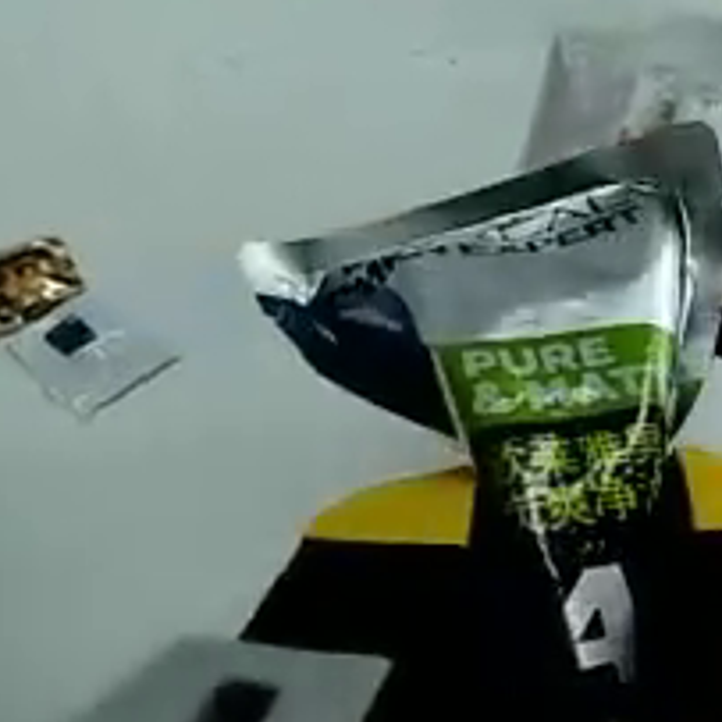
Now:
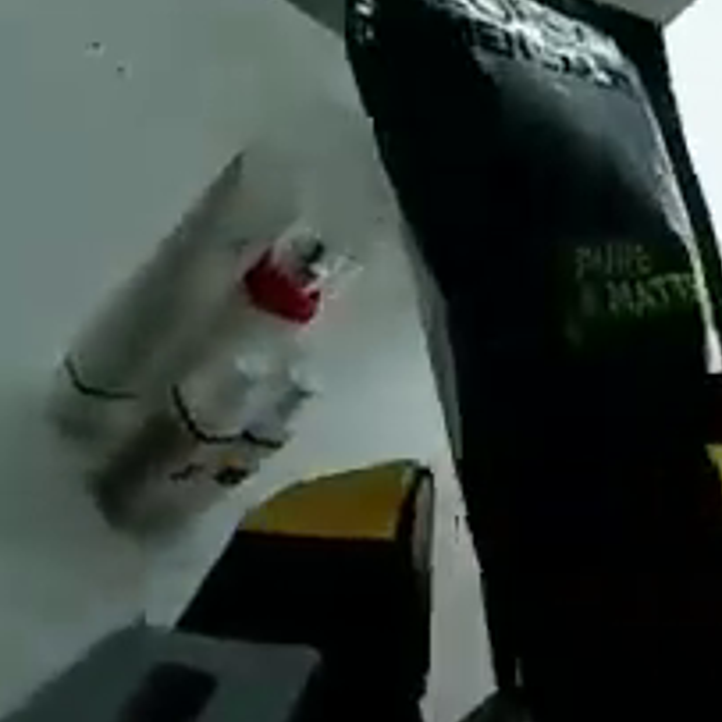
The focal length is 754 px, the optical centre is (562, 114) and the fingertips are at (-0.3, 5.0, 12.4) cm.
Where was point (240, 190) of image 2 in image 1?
[573, 83]
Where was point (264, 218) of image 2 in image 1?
[607, 100]
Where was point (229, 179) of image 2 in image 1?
[557, 76]
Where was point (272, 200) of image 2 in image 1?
[609, 82]
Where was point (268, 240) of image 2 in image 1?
[620, 117]
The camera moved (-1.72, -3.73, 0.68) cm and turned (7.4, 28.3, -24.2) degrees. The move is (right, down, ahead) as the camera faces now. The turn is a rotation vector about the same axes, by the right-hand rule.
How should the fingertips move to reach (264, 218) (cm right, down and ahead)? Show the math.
In image 1: (607, 100)
Lens distortion: too large to triangulate
Depth ≈ 30.0 cm
Right of the camera ≈ -12.6 cm
Down from the camera ≈ 4.4 cm
Offset = (right, down, depth) - fingertips = (-12.6, 4.4, 30.0) - (-0.3, 5.0, 12.4) = (-12.3, -0.6, 17.6) cm
Would the fingertips close on that exact spot? no
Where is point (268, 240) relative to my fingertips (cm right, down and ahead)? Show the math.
In image 1: (620, 117)
Lens distortion: too large to triangulate
Depth ≈ 31.1 cm
Right of the camera ≈ -12.9 cm
Down from the camera ≈ 5.5 cm
Offset = (right, down, depth) - fingertips = (-12.9, 5.5, 31.1) - (-0.3, 5.0, 12.4) = (-12.6, 0.5, 18.7) cm
Would the fingertips close on that exact spot? no
